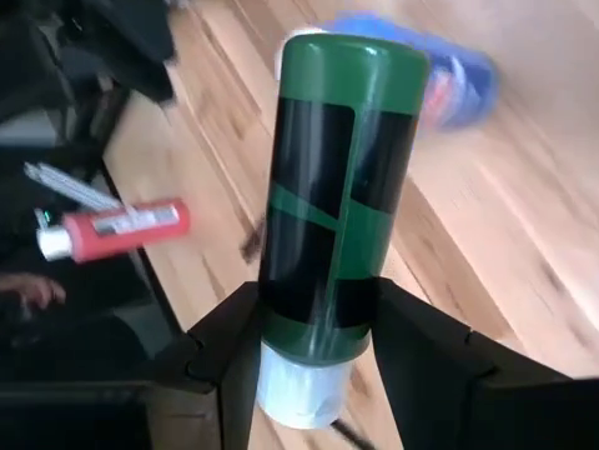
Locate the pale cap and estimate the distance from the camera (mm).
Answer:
(300, 388), 109 mm

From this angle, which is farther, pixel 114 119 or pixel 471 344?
pixel 114 119

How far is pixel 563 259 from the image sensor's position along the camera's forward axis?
0.256 meters

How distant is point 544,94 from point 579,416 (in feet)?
0.845

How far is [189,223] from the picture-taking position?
1.668 ft

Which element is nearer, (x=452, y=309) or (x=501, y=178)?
(x=501, y=178)

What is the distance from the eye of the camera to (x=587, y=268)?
0.249 m

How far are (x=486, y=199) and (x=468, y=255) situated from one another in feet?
0.139

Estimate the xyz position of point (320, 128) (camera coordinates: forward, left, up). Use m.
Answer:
(0.088, -0.004, 0.021)

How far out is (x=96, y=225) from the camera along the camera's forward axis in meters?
0.420

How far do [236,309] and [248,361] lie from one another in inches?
0.42

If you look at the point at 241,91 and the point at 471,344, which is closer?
the point at 471,344

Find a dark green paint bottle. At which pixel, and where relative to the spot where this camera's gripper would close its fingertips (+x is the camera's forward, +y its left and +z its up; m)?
(331, 201), offset (-0.018, -0.001, 0.024)

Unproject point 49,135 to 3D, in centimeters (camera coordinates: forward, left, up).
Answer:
(59.6, 38.1, 13.6)

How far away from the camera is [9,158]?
0.539 m

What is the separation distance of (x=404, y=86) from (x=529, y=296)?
0.239 m

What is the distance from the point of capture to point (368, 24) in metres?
0.167

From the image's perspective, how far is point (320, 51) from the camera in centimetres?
8.5

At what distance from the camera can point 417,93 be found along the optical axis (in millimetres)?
91
